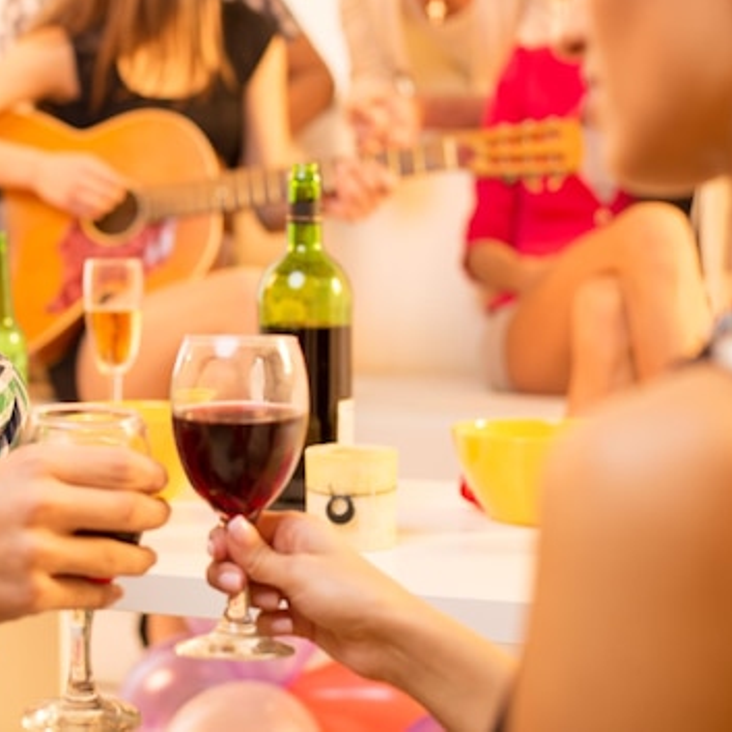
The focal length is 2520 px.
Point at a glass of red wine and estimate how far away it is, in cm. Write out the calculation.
Location: (239, 451)
Opposite edges: (235, 658), (239, 339)
Span in the image = sqrt((239 - 235)^2 + (658 - 339)^2) = 319 px
Real span: about 20.5 cm
Depth = focal length * real span / span in the image = 2520 * 20.5 / 319 = 161.9 cm
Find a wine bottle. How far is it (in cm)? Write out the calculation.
Location: (314, 318)
Opposite edges: (301, 164), (301, 504)
Span in the image = 504 - 164 = 340 px
Real span: about 26.9 cm
Depth = focal length * real span / span in the image = 2520 * 26.9 / 340 = 199.4 cm
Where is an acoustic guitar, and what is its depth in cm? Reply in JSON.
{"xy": [160, 208], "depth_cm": 355.7}
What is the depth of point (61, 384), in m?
3.634
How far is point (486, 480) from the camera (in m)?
2.001
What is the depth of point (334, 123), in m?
3.523
